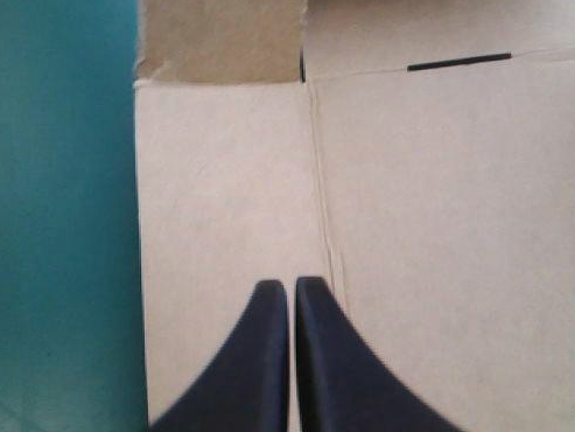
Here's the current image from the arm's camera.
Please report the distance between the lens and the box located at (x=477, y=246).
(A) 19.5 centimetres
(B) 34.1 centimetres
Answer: (B) 34.1 centimetres
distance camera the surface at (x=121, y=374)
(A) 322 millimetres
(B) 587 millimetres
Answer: (A) 322 millimetres
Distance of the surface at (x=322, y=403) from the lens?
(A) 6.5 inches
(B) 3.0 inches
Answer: (B) 3.0 inches
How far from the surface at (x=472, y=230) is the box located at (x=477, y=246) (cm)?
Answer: 1.0 centimetres.
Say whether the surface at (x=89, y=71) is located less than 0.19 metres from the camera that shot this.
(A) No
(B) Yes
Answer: (A) No
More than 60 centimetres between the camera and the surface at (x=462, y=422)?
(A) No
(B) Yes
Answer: (A) No
